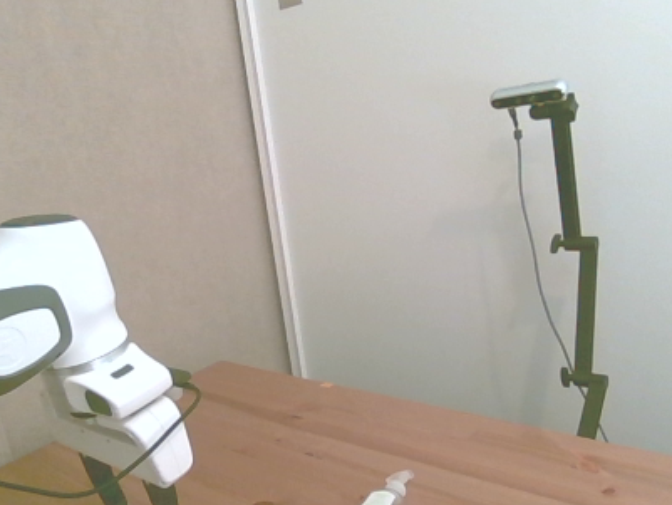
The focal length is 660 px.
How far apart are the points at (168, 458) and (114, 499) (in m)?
0.17
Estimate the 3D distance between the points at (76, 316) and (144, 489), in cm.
18.9
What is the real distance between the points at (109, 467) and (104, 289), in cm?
22.4
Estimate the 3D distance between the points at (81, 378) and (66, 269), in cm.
10.1
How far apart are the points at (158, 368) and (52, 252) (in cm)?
14.0
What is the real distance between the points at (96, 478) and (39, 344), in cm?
23.4
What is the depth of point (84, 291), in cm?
58.6
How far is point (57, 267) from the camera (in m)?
0.57
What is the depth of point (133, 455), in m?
0.62
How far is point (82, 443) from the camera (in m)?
0.68
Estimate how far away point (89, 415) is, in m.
0.63
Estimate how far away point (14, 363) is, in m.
0.53
